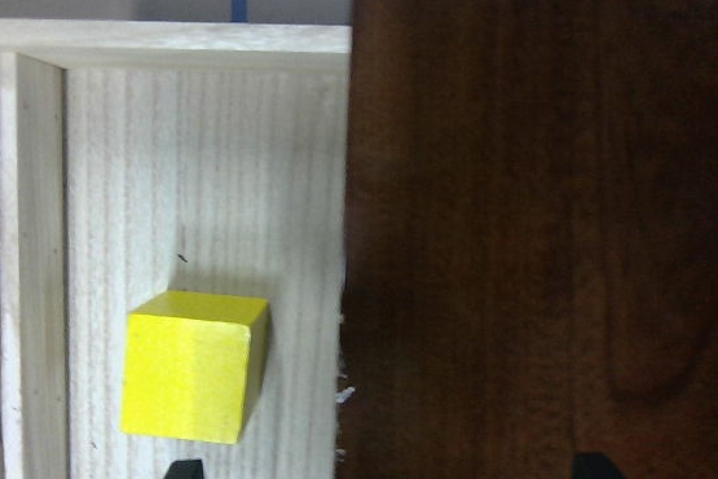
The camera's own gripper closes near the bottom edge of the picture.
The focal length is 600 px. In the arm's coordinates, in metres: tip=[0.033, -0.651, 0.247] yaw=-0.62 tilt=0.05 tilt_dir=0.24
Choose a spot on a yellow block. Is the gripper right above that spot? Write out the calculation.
Yellow block: at (194, 365)
Where the gripper would land: (371, 416)
Error right in the image: about -0.067 m
Error up in the image: about 0.009 m
Image right, in the arm's axes = (cos(yaw), sin(yaw)) = (cos(-0.62), sin(-0.62)) = (0.814, -0.581)
Image up, in the arm's axes = (-sin(yaw), cos(yaw)) = (0.581, 0.814)
Move = error right * image right + error up * image up = -0.067 * (0.814, -0.581) + 0.009 * (0.581, 0.814) = (-0.049, 0.046) m
New position = tip + move = (0.033, -0.651) + (-0.049, 0.046) = (-0.016, -0.605) m
Distance to move = sqrt((-0.049)^2 + 0.046^2) = 0.067 m
Lined up (within 0.02 m)? 0.067 >= 0.02, so no
